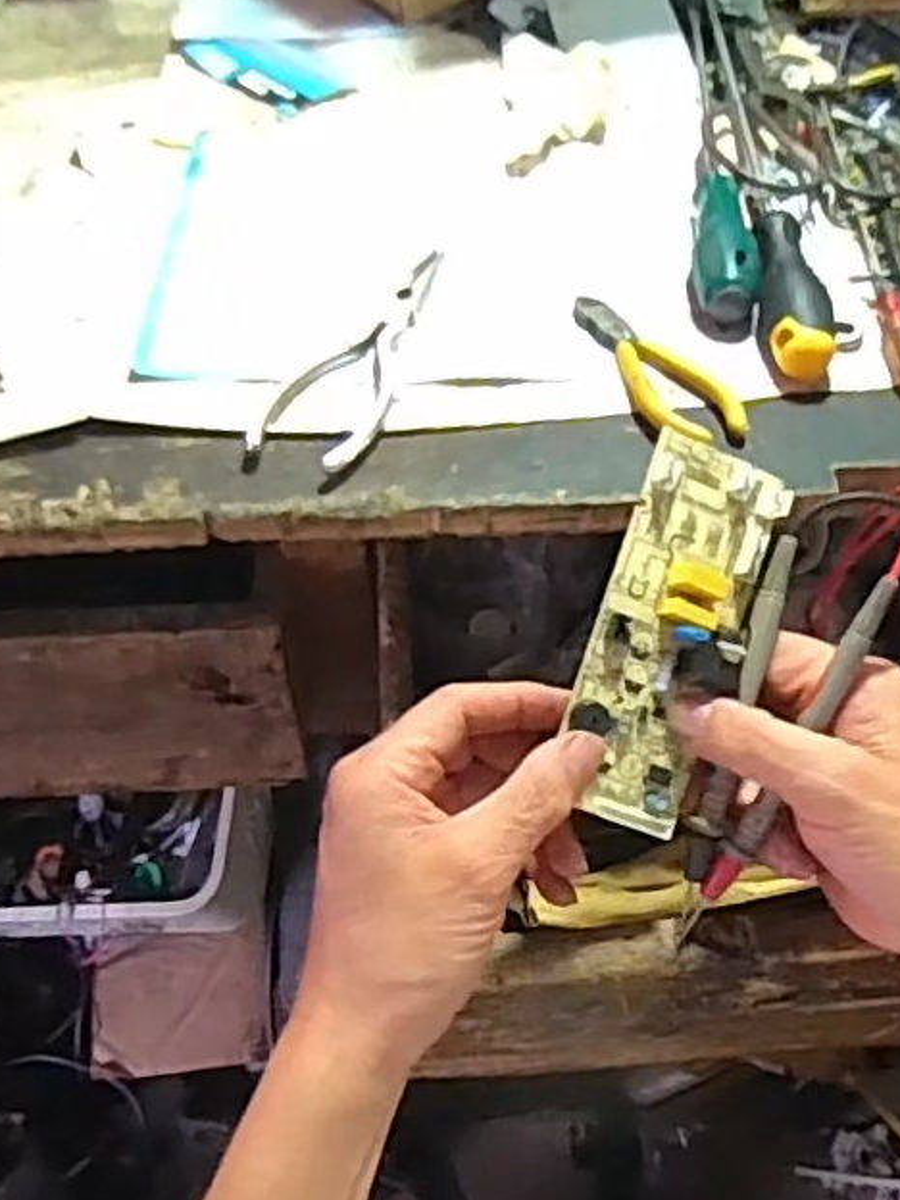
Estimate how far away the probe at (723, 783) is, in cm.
40.3
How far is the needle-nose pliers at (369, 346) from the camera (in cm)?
48.1
